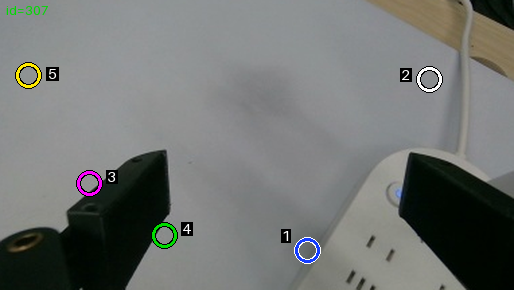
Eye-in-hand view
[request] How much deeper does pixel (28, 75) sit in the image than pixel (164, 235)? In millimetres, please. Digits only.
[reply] 53
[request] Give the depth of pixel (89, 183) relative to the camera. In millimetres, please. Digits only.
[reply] 216
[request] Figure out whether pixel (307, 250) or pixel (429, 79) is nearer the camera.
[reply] pixel (307, 250)
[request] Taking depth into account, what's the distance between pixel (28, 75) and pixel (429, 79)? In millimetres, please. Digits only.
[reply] 356
